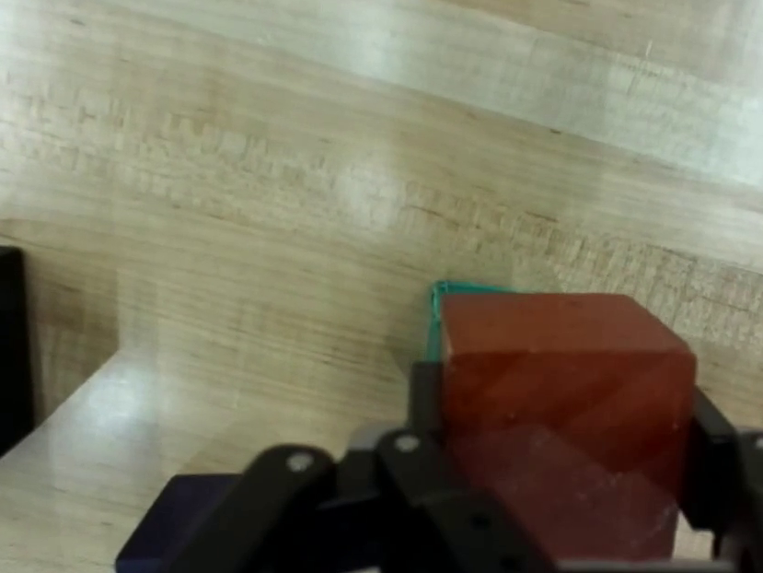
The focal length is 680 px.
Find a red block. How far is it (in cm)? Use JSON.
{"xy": [562, 414], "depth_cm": 13.6}
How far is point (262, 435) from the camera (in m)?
0.24
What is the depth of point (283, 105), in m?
0.21
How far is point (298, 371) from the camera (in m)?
0.24
